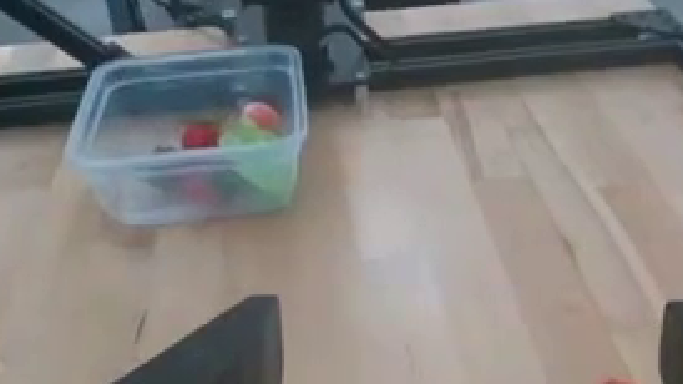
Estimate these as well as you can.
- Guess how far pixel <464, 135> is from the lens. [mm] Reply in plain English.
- Its depth is about 700 millimetres.
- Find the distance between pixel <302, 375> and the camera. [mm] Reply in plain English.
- Its depth is about 483 millimetres.
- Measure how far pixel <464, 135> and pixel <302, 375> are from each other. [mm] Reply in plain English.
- Around 298 millimetres.
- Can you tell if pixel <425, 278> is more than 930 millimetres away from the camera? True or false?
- false
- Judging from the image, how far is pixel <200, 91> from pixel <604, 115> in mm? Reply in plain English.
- 358 millimetres or so.
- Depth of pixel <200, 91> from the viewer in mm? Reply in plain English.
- 725 millimetres, roughly.
